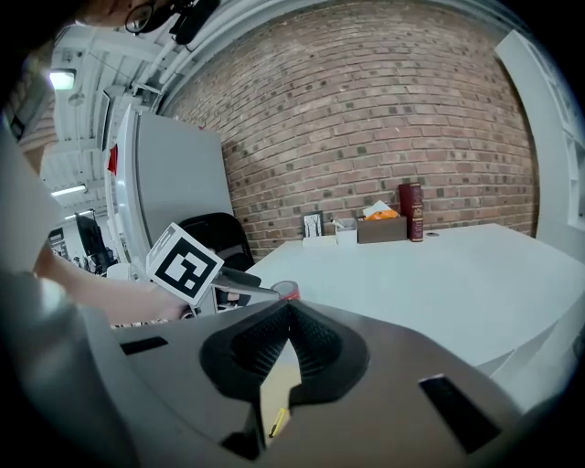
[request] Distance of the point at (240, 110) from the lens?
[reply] 707 mm
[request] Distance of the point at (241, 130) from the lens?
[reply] 741 mm
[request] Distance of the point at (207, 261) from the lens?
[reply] 149 mm
